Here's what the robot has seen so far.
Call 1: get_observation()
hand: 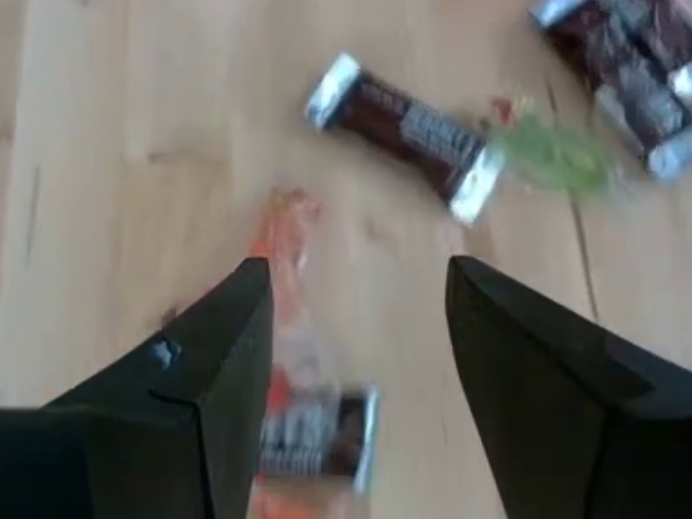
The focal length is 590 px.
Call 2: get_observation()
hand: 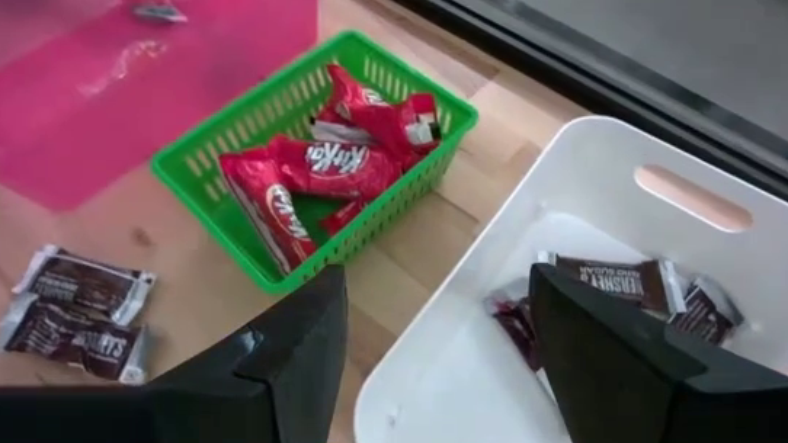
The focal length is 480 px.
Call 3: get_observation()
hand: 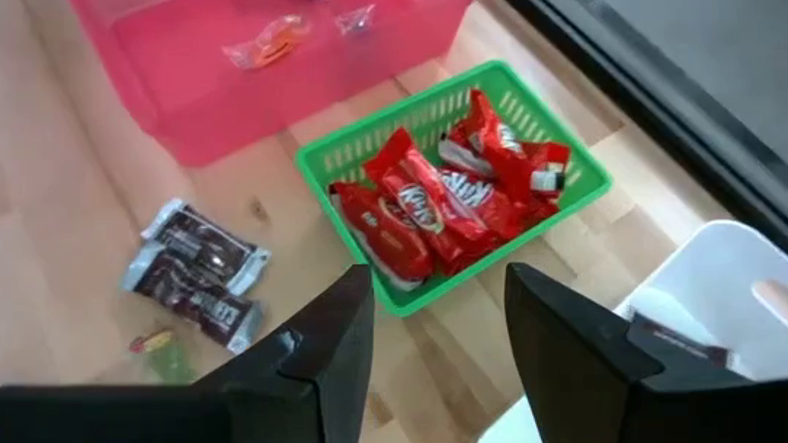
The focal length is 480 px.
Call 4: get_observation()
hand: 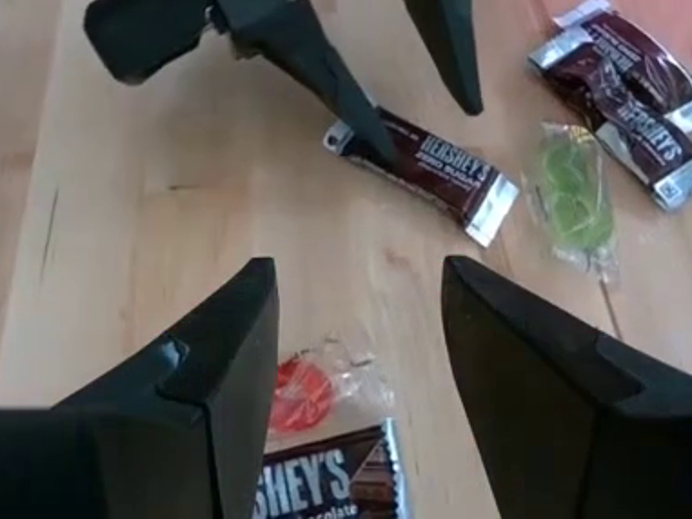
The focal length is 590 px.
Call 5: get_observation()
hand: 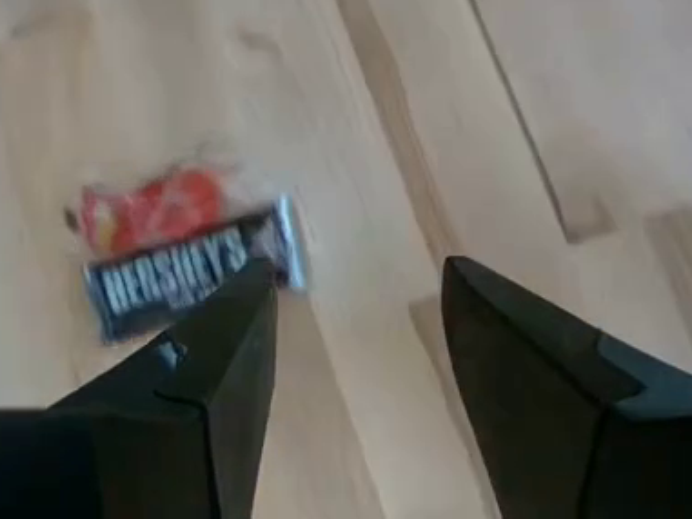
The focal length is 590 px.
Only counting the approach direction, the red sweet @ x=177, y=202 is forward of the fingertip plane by 9.4 cm.
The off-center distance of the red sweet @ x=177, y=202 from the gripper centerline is 6.0 cm left.
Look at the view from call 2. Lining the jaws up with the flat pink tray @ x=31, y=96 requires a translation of 29.6 cm left and 1.1 cm up.
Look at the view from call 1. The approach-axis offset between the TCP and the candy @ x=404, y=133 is 12.8 cm.
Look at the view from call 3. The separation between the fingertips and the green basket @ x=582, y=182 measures 20.3 cm.
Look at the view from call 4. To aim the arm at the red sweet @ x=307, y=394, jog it 1.4 cm left and 7.7 cm down.
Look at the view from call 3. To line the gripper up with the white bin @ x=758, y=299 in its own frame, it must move 7.8 cm down.
